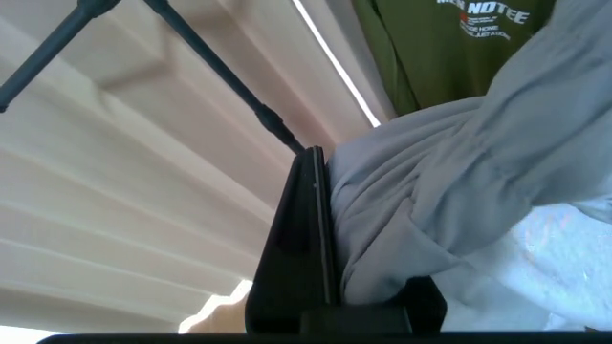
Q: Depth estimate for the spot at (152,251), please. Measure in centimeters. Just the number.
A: 106.3
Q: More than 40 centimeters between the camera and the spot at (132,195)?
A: yes
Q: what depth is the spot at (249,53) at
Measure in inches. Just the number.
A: 26.8
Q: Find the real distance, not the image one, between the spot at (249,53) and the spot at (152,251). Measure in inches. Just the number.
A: 30.2
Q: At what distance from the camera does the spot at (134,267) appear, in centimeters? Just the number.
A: 109.6
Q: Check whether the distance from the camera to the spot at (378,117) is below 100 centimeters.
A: yes
